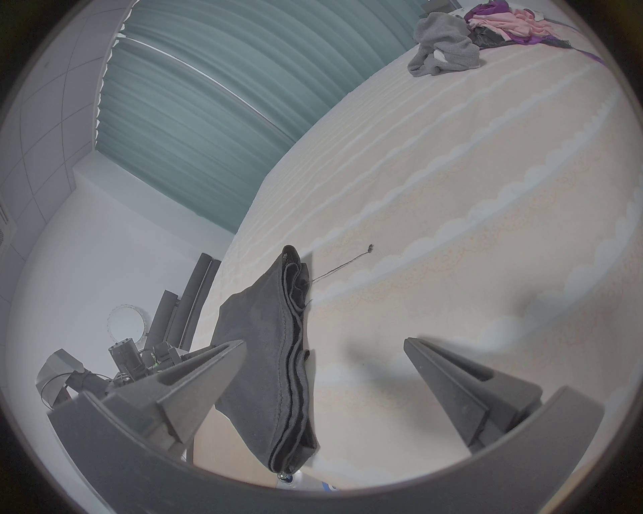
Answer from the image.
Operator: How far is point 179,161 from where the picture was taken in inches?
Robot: 55.6in.
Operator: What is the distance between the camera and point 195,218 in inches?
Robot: 79.0in.
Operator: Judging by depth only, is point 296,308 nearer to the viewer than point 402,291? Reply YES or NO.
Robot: NO.
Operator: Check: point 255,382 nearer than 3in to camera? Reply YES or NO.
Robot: NO.
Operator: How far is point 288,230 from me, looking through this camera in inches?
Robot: 13.0in.
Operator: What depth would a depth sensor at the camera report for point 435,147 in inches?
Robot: 5.9in.
